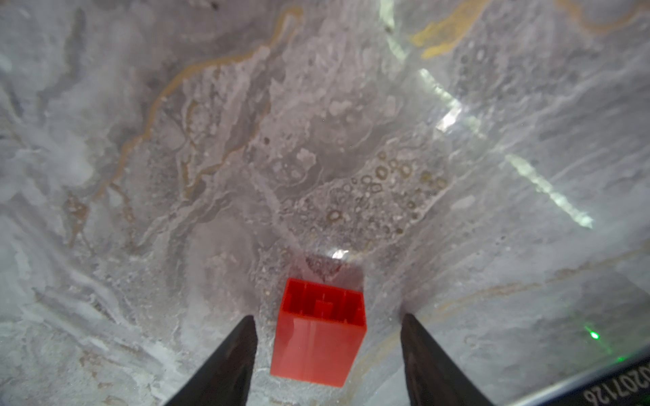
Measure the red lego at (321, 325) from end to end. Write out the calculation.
Physical span ≈ 3.8 cm
Opposite edges: (310, 382), (329, 286)
Span in pixels = √((329 − 310)² + (382 − 286)²) = 98 px
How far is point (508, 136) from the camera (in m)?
0.06
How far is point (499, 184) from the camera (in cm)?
7.0
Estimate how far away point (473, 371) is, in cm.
11.2
